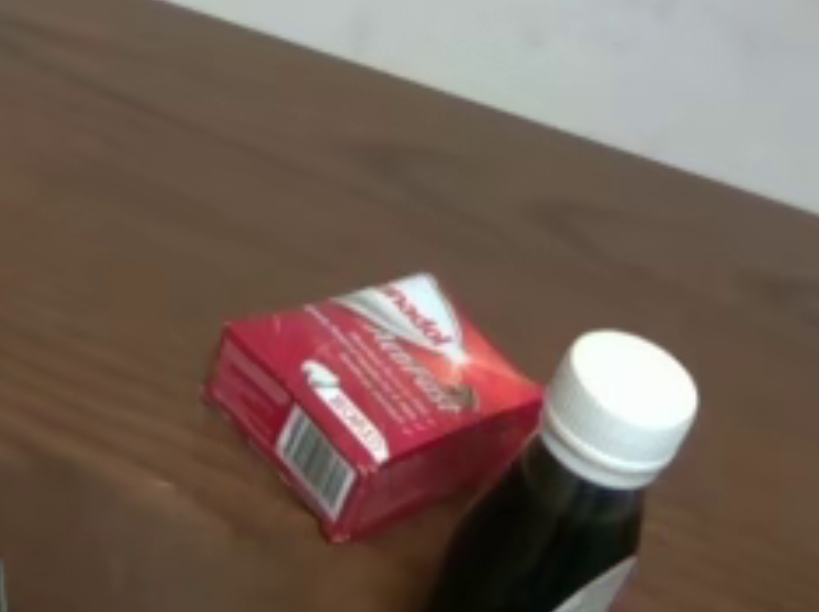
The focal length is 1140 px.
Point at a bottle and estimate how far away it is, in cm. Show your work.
Pixel: (537, 561)
Endpoints: (476, 503), (616, 589)
Size in pixels = sqrt((616 - 476)^2 + (589 - 503)^2) = 164 px
Physical size ≈ 3.8 cm
Distance from the camera = focal length * physical size / size in pixels = 1140 * 3.8 / 164 = 26.4 cm
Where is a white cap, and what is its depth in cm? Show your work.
Pixel: (624, 396)
Endpoints: (584, 478), (651, 343)
Size in pixels = sqrt((651 - 584)^2 + (478 - 343)^2) = 151 px
Physical size ≈ 3.3 cm
Distance from the camera = focal length * physical size / size in pixels = 1140 * 3.3 / 151 = 24.9 cm
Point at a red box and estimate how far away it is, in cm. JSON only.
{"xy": [369, 386], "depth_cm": 33.6}
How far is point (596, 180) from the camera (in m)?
0.591
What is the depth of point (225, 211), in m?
0.471
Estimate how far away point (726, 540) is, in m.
0.380
